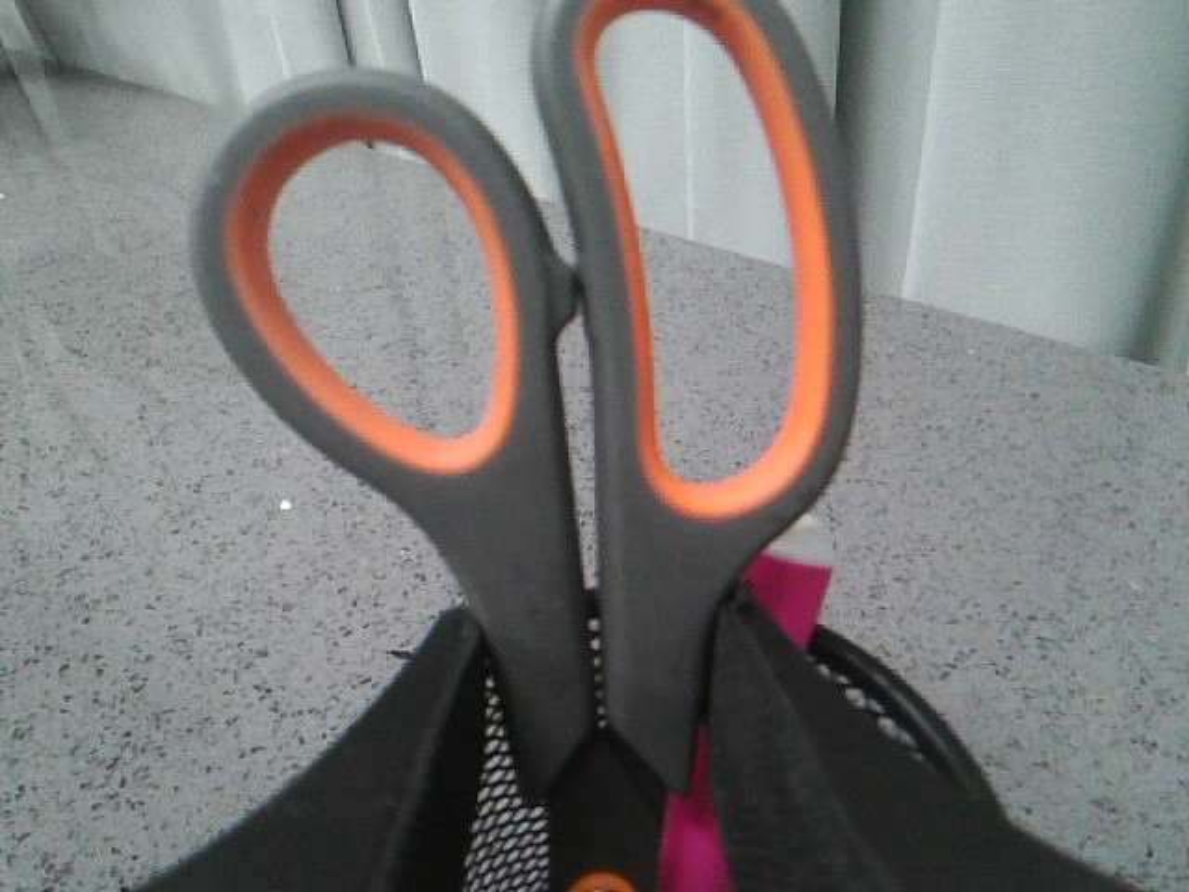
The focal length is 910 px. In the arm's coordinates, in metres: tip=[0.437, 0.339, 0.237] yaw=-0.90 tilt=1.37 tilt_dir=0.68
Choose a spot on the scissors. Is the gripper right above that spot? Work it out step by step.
Scissors: pixel (489, 491)
Where the gripper would land: (607, 674)
Offset right in the picture ≈ -0.010 m
Offset up in the picture ≈ -0.003 m
Picture right, in the arm's axes = (cos(yaw), sin(yaw)) = (cos(-0.90), sin(-0.90)) = (0.622, -0.783)
Picture up, in the arm's axes = (-sin(yaw), cos(yaw)) = (0.783, 0.622)
Move = offset right * picture right + offset up * picture up = -0.010 * (0.622, -0.783) + (-0.003) * (0.783, 0.622) = (-0.009, 0.006) m
Target = tip + move = (0.437, 0.339) + (-0.009, 0.006) = (0.428, 0.345) m
Length of the move = sqrt((-0.009)^2 + 0.006^2) = 0.011 m
Lined up (within 0.02 m)? 0.011 < 0.02, so yes
